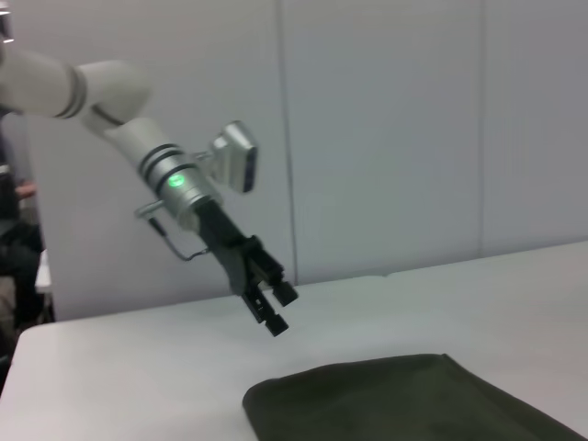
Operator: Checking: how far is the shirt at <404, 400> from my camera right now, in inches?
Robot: I'd say 22.2 inches.
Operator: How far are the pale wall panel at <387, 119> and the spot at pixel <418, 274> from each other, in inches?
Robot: That's roughly 11.1 inches.
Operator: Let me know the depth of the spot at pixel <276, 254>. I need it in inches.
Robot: Maybe 38.1 inches.
